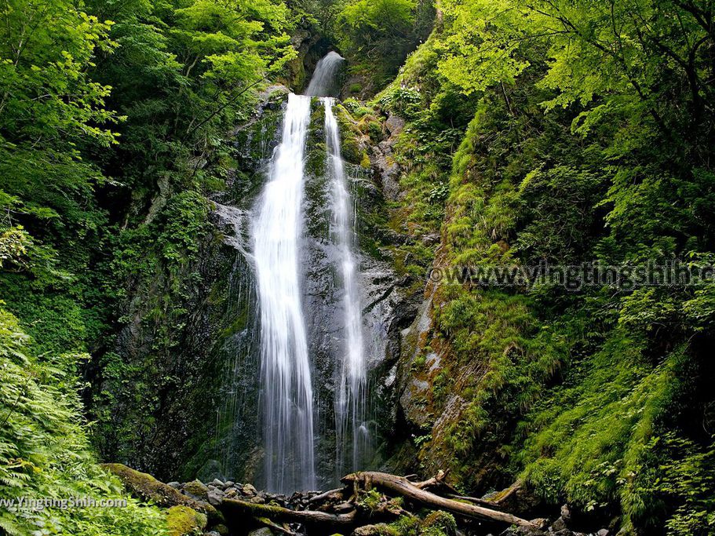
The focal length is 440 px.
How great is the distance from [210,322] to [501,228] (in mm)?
6875

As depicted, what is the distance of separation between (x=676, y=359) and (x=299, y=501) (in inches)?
217

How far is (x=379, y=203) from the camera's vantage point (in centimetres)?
1294

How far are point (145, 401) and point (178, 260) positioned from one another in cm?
343

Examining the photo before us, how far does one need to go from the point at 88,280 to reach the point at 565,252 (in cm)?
1032

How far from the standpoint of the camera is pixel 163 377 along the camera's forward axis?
32.1 ft

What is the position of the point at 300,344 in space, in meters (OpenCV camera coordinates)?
(-1.32, 1.76, 10.20)

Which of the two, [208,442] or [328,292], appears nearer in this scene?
[208,442]

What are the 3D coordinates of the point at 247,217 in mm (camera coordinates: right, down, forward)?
(-3166, -1448, 12721)

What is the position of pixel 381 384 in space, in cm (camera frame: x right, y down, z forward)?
(49, 241, 917)

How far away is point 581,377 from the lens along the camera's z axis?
660 centimetres

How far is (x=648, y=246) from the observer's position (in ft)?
21.7

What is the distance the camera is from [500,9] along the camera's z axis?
712 cm

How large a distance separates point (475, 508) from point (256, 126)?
13.8m

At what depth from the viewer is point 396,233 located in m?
11.9

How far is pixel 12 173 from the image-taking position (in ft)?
25.9

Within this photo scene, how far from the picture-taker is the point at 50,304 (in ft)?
30.6

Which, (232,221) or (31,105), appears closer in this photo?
(31,105)

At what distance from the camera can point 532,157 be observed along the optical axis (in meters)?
9.59

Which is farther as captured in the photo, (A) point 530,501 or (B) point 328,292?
(B) point 328,292

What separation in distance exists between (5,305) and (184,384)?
142 inches

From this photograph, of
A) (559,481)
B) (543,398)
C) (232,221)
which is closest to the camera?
(559,481)

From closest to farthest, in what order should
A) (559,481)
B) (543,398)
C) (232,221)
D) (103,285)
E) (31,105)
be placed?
(559,481) → (543,398) → (31,105) → (103,285) → (232,221)
